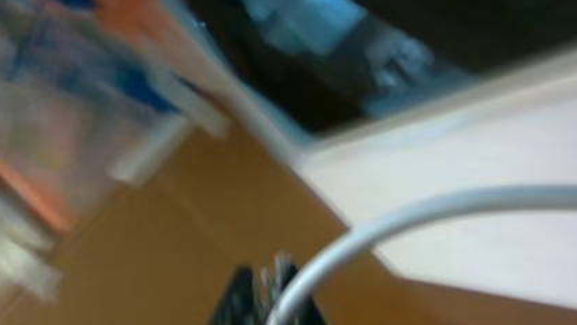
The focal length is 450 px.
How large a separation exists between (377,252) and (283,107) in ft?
1.329

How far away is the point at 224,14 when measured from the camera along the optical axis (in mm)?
821

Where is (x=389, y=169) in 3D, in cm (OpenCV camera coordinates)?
(16.8, 1.0, 76.8)

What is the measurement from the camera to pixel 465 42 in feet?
1.744

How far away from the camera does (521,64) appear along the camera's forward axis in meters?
0.497

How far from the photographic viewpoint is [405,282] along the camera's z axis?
1059 millimetres

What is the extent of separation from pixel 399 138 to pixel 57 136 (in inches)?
23.52

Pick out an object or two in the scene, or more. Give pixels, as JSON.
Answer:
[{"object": "white cable", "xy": [465, 209]}]

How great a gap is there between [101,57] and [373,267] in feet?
2.406

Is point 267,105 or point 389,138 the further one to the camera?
point 267,105

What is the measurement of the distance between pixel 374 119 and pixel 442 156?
0.443ft

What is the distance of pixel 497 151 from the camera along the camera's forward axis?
22.24 inches

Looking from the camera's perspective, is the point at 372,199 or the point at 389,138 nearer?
the point at 389,138

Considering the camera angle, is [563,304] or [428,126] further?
[563,304]

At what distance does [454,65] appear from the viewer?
22.30 inches

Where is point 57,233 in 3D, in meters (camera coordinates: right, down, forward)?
(-0.420, 0.128, 0.789)

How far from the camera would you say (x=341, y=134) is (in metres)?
0.826

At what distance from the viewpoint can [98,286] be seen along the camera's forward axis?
2.652 ft
